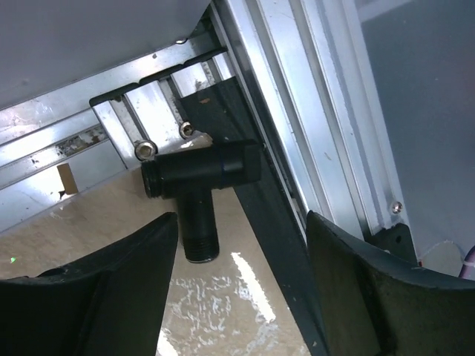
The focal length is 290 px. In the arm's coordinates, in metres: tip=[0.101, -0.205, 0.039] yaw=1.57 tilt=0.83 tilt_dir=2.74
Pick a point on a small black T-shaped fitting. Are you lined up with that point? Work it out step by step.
Small black T-shaped fitting: at (185, 176)
Spot straight below the gripper: (217, 203)
Gap right in the image: about -0.025 m
Gap up in the image: about 0.021 m
Image right, in the arm's axes = (cos(yaw), sin(yaw)) = (cos(1.57), sin(1.57)) = (0.001, 1.000)
Image up, in the arm's axes = (-sin(yaw), cos(yaw)) = (-1.000, 0.001)
Move = gap right * image right + gap up * image up = -0.025 * (0.001, 1.000) + 0.021 * (-1.000, 0.001) = (-0.021, -0.025) m
Goal = tip + move = (0.101, -0.205) + (-0.021, -0.025) = (0.080, -0.230) m
Length of the move = sqrt((-0.021)^2 + (-0.025)^2) = 0.033 m
Lined up (within 0.02 m)? 0.033 >= 0.02, so no
